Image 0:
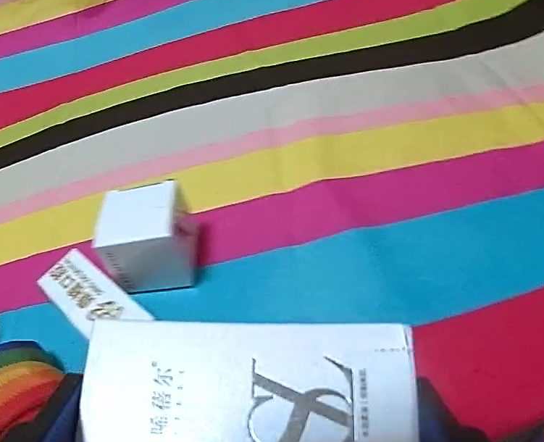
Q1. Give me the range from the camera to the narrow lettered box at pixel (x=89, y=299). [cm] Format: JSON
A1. {"result_cm": 21.1}

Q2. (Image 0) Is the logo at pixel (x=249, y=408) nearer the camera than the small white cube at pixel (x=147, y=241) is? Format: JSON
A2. {"result": true}

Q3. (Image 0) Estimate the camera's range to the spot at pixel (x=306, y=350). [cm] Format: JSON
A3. {"result_cm": 10.3}

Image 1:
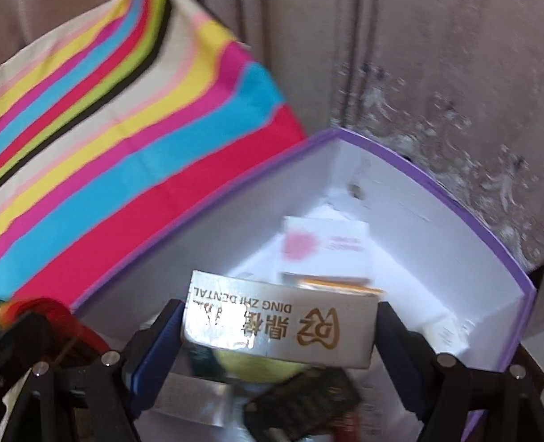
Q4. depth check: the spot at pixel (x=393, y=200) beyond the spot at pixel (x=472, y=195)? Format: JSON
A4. {"result": false}

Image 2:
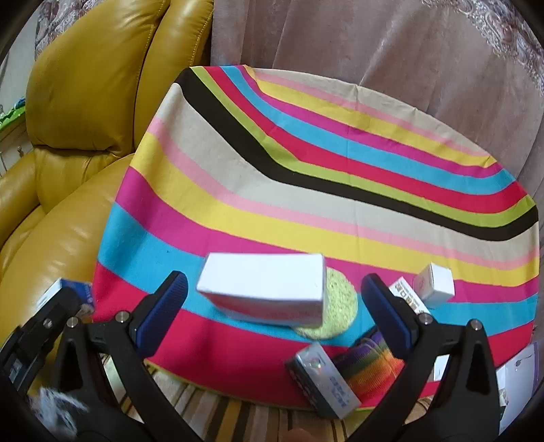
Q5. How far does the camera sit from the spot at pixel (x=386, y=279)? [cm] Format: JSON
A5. {"result_cm": 22.5}

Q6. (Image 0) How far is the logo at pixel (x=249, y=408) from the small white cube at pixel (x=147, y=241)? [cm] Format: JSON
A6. {"result_cm": 12.5}

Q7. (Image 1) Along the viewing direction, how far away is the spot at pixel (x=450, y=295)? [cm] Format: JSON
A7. {"result_cm": 24.3}

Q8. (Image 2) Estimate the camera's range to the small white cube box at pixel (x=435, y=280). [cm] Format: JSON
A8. {"result_cm": 17.7}

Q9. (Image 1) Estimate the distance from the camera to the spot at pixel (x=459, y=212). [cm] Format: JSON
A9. {"result_cm": 19.8}

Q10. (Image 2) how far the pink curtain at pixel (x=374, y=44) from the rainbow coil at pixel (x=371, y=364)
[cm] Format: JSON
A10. {"result_cm": 61.4}

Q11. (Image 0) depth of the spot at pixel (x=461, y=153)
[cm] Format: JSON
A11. {"result_cm": 27.4}

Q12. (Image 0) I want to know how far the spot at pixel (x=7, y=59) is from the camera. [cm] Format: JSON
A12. {"result_cm": 46.2}

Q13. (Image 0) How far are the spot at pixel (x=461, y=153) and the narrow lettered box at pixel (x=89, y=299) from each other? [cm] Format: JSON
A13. {"result_cm": 24.2}

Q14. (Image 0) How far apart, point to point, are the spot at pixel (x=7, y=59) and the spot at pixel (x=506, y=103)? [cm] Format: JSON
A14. {"result_cm": 54.6}

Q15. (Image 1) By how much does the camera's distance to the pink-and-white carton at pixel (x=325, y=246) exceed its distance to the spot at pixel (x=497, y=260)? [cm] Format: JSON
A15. {"result_cm": 9.3}

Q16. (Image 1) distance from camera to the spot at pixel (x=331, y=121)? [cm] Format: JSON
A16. {"result_cm": 103.3}

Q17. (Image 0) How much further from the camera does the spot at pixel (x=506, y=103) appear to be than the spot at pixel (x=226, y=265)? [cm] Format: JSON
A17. {"result_cm": 7.2}

